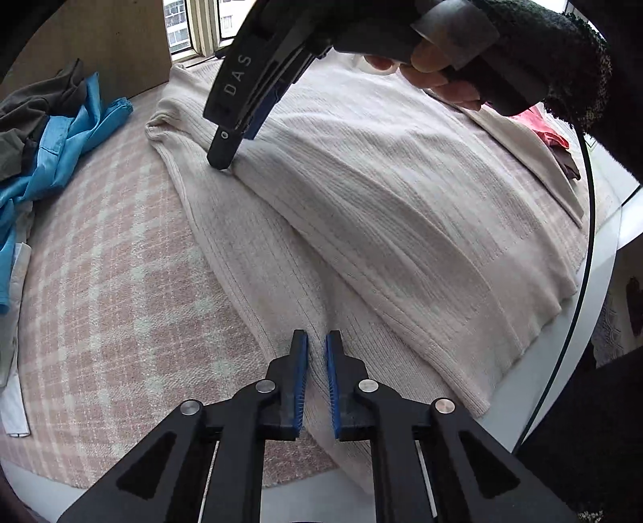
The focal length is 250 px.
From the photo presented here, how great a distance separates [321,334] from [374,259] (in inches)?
2.00

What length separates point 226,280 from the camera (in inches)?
5.23

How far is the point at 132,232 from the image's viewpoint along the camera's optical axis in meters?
0.144

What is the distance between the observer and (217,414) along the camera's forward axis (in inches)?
2.58

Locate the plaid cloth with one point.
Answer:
(100, 290)

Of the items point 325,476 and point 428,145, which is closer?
point 325,476

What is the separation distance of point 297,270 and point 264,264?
1.9 centimetres

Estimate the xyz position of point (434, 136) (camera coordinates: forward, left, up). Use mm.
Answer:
(203, -116, 134)

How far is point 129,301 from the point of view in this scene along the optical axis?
0.402ft

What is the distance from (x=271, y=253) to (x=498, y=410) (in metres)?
0.168

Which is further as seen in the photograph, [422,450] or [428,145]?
[428,145]

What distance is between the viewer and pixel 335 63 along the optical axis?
0.281 metres

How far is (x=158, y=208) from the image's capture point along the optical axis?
15.5 cm

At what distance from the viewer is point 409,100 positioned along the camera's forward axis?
24.4 centimetres

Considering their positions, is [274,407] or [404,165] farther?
[404,165]

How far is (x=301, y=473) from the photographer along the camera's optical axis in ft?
0.304

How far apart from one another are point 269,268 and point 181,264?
0.058m

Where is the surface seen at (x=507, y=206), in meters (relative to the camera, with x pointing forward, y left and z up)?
(0.173, -0.172, 0.059)

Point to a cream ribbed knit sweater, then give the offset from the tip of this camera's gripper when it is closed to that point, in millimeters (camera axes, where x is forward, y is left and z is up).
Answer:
[402,193], offset (27, -57, 88)
